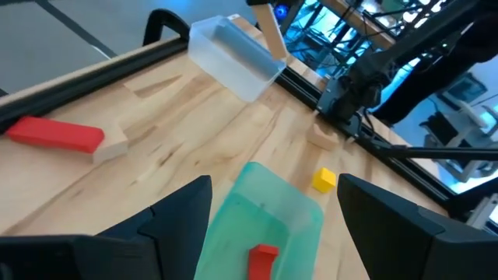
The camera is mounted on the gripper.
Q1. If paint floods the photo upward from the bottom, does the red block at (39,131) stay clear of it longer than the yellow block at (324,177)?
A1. yes

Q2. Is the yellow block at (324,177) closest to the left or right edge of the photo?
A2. right

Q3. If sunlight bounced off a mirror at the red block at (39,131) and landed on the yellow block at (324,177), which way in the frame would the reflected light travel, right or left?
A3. right

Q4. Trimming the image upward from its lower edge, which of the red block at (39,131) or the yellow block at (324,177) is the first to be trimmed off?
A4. the yellow block

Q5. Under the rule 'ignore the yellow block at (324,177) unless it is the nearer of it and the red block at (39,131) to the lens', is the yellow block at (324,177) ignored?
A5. yes

